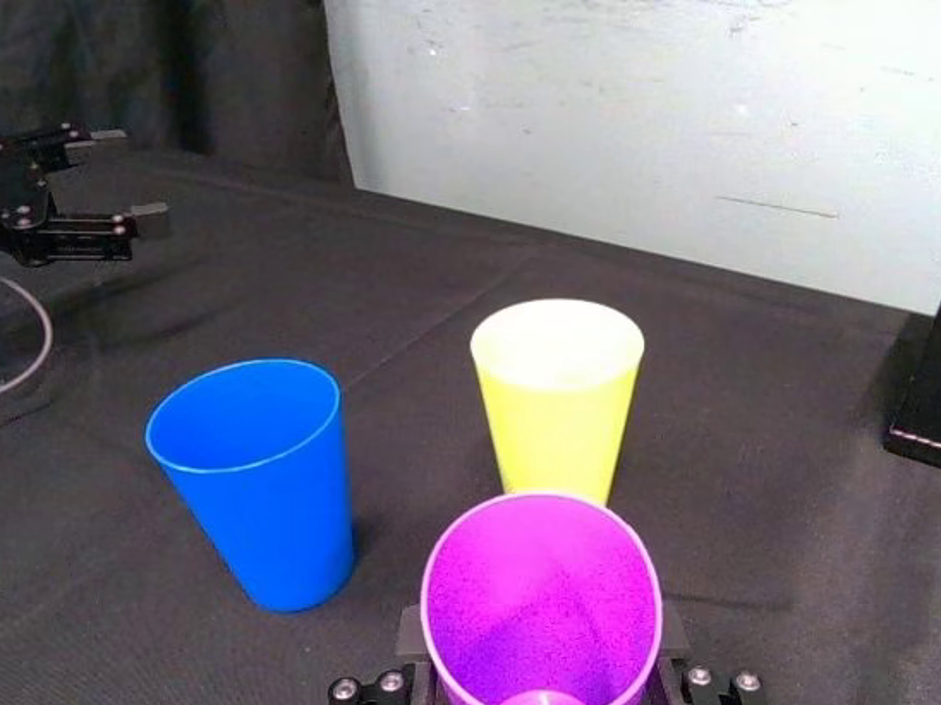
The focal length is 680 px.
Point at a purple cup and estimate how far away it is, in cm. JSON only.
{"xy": [541, 592], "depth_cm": 19.0}
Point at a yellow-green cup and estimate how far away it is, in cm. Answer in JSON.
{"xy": [555, 361], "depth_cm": 28.7}
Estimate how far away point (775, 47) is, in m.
0.608
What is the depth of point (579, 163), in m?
0.794
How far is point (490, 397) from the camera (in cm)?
24.8
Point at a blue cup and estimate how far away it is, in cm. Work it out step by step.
Location: (246, 438)
Edges: (238, 363), (259, 604)
Apparent span = sqrt((259 - 238)^2 + (604 - 363)^2) = 242 px
Actual span: about 9.1 cm
Depth = focal length * actual span / apparent span = 680 * 9.1 / 242 = 25.6 cm
